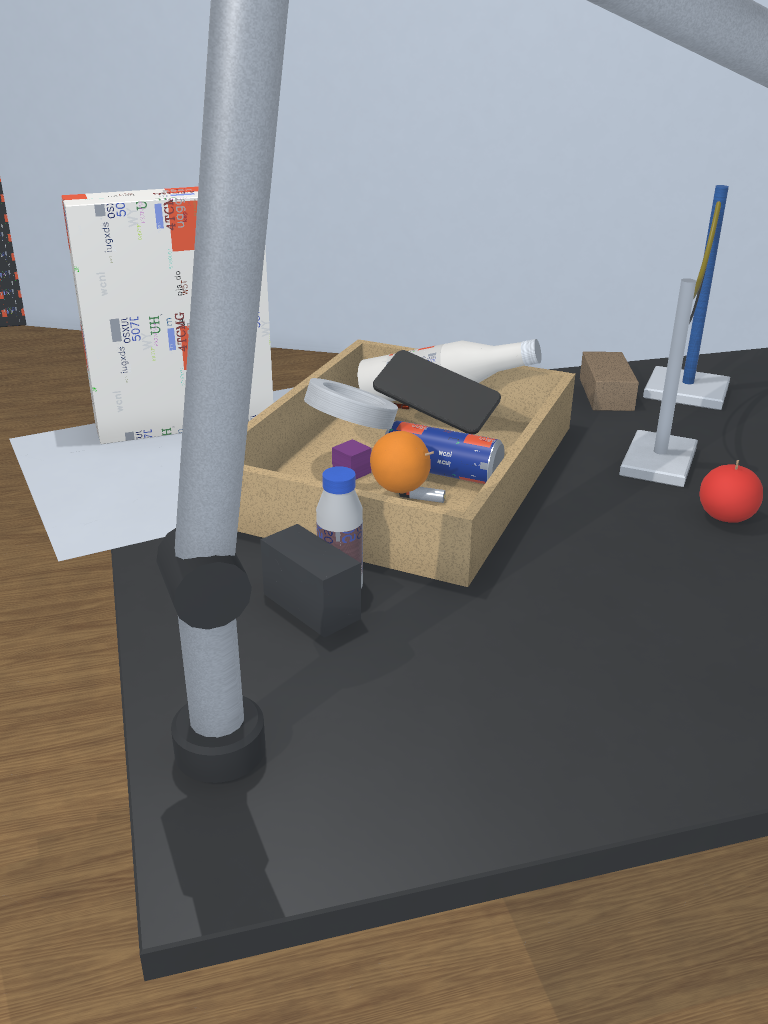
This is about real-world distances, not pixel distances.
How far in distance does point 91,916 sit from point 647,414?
113.9 cm

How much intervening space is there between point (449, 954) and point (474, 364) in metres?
0.898

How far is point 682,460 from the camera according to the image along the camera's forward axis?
3.820 ft

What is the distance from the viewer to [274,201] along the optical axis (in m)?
3.474

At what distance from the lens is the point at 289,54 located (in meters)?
3.225

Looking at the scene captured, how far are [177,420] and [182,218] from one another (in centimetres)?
25.0

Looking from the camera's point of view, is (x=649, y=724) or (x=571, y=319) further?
(x=571, y=319)

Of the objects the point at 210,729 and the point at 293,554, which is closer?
the point at 210,729

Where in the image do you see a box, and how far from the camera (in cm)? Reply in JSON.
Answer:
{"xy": [608, 381], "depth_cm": 130.5}

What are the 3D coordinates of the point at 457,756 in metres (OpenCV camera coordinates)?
(0.056, 0.187, 0.756)

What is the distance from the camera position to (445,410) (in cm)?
115.0

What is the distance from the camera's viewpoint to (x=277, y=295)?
364.4 cm

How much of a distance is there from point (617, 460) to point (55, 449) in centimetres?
68.6

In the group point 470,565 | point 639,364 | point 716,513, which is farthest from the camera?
point 639,364

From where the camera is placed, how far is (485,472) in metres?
1.103

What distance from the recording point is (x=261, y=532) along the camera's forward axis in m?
1.030

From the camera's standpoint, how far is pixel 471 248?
3403mm

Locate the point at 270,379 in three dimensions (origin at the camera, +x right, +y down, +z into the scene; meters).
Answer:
(-0.145, -0.169, 1.258)
